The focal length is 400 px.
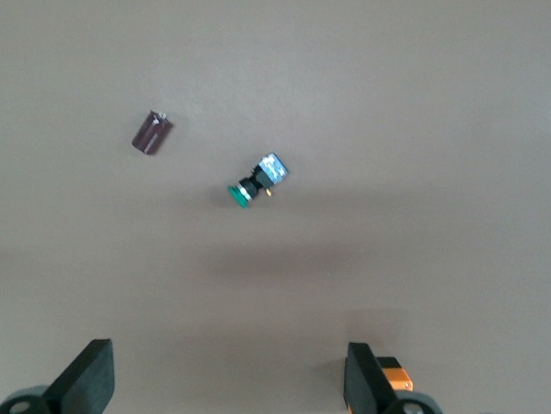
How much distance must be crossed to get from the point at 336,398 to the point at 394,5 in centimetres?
55.9

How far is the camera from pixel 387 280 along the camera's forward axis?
57.6 cm

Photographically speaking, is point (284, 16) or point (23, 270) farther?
point (23, 270)

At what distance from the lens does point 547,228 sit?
57.4 centimetres

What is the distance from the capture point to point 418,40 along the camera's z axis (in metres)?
0.523

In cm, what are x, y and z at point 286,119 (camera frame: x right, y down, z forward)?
(1.5, -11.6, 53.2)

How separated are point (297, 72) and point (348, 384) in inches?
17.41

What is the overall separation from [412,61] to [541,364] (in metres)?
0.487

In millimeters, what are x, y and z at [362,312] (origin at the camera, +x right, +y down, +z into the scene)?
(125, 153, 583)

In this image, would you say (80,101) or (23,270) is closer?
(80,101)

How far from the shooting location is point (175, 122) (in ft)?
1.724

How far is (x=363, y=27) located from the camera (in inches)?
20.36

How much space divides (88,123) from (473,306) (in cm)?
60.0

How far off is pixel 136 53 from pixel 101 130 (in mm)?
112

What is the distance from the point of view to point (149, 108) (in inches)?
20.51

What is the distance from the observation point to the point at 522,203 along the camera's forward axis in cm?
56.7

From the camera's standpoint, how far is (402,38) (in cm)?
52.2

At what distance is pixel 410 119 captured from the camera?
1.771 feet

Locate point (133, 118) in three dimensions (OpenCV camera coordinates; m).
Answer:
(-0.190, -0.117, 0.522)

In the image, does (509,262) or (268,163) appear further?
(509,262)

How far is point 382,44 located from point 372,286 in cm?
33.1
